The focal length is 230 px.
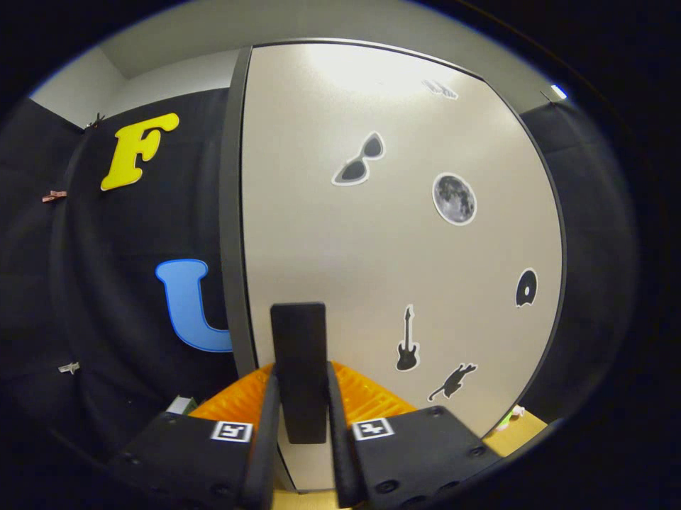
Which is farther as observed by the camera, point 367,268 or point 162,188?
point 162,188

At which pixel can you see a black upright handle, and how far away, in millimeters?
[299, 333], 123 millimeters

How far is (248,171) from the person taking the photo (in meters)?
0.145

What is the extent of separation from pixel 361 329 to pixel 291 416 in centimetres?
8.5

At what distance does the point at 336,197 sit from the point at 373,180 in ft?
0.106

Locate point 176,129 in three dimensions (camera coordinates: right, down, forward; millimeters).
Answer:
(-485, -469, 491)

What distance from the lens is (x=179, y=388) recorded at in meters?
0.420

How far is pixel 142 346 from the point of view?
414 millimetres

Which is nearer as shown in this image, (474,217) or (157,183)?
(474,217)

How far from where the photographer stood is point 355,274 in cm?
15.4

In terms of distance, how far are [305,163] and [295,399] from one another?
0.182 m

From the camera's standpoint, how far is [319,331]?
0.409 feet

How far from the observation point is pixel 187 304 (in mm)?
466

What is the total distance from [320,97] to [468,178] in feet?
0.504

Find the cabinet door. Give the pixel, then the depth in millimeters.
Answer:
[381, 256], 159 millimeters

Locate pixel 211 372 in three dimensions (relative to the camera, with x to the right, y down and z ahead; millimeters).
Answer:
(-323, 355, 460)

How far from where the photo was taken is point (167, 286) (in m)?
0.455

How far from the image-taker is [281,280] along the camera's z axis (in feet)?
0.473

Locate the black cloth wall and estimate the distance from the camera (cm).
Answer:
(125, 283), 42.1 cm
